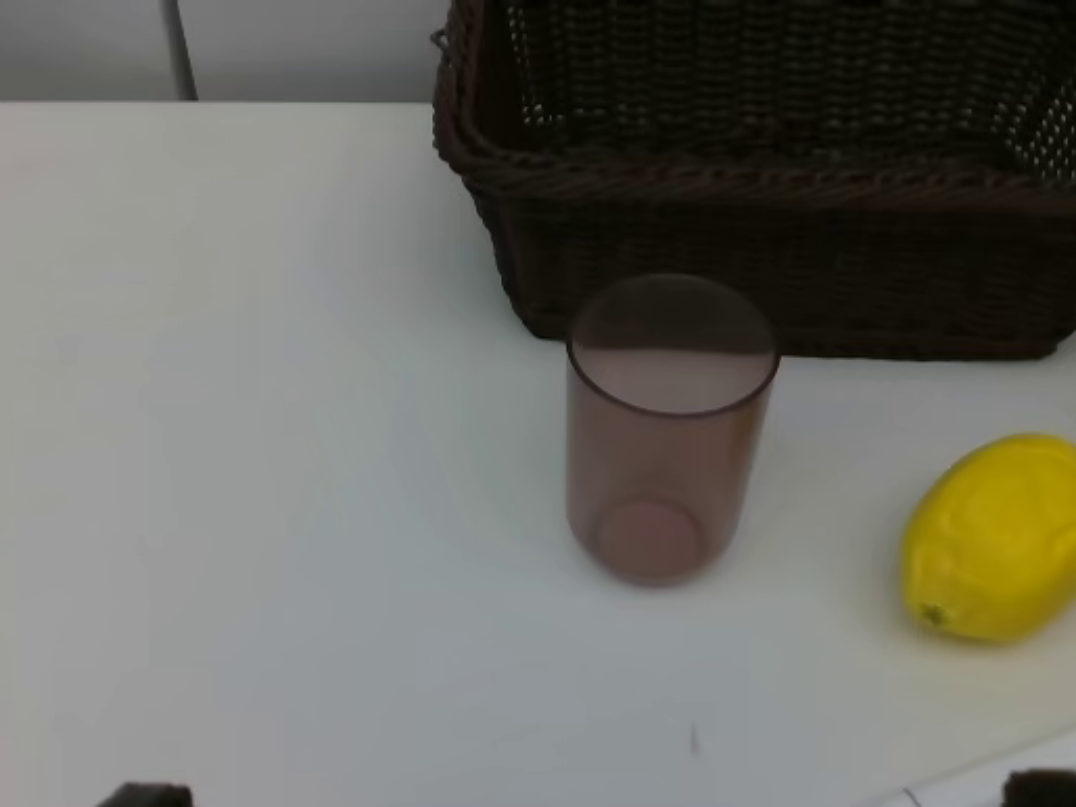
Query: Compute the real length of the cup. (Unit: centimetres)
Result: 11.0
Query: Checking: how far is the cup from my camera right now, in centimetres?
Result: 38.0
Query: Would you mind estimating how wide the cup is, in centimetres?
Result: 6.2
